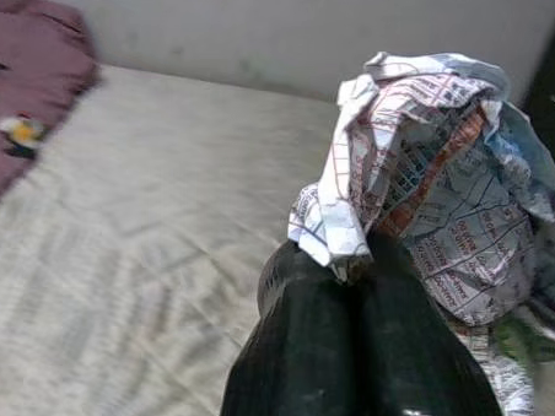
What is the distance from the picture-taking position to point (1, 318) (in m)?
0.573

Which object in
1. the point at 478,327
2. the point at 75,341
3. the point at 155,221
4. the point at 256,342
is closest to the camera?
the point at 256,342

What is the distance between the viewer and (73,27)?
47.55 inches

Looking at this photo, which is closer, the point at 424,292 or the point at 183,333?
the point at 424,292

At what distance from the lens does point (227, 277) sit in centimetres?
69.5

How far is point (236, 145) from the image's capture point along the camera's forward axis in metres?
1.044

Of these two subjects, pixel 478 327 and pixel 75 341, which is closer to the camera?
pixel 478 327

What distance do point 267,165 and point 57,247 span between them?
43.6 centimetres

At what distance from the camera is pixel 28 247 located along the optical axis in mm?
679

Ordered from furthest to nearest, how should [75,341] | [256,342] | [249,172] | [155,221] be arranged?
[249,172] → [155,221] → [75,341] → [256,342]

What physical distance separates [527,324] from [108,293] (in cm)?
58.0

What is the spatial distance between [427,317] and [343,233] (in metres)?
0.017

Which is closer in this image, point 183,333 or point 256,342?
point 256,342

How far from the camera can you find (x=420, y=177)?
0.362 feet

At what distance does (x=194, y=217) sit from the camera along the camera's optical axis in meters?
0.805

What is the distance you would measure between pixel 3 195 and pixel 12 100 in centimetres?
28.2

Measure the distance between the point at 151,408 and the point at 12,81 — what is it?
0.800m

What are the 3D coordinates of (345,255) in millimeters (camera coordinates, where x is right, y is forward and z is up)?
(10, 72, -7)

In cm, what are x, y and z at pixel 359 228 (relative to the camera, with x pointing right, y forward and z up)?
(1.2, 7.5, -0.3)

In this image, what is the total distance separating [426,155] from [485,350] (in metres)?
0.056

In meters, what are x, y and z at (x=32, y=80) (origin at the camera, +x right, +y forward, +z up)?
(-0.499, 1.047, 0.260)

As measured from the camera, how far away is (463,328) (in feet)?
0.412

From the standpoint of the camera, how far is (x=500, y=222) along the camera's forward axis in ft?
0.393
